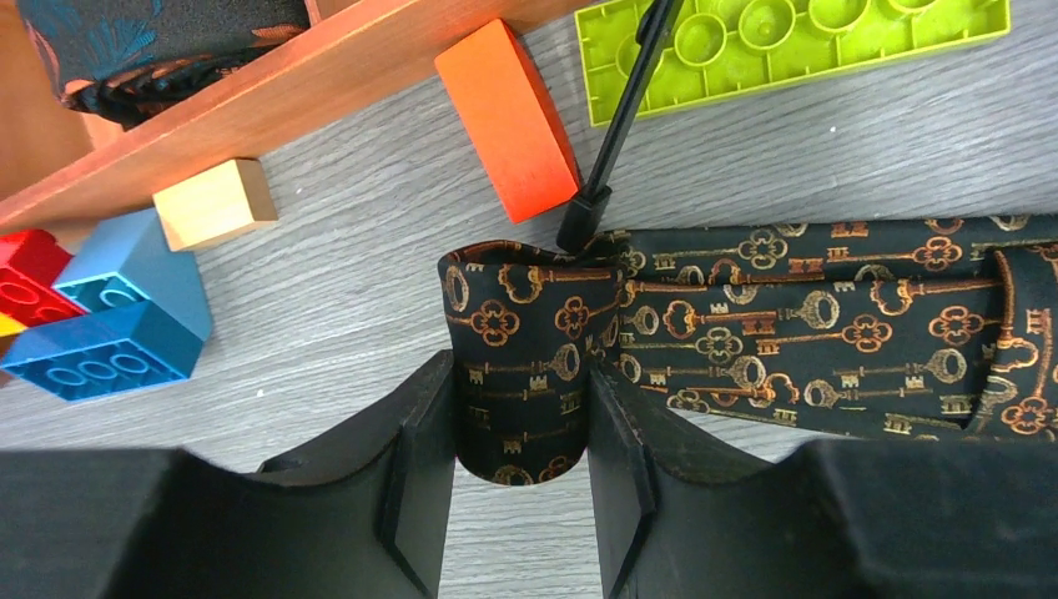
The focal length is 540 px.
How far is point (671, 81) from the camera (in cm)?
15.0
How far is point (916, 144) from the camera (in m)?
0.139
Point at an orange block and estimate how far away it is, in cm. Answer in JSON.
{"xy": [494, 84], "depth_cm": 15.6}
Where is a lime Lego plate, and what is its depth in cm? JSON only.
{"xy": [747, 46], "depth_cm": 13.8}
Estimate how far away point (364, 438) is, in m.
0.086
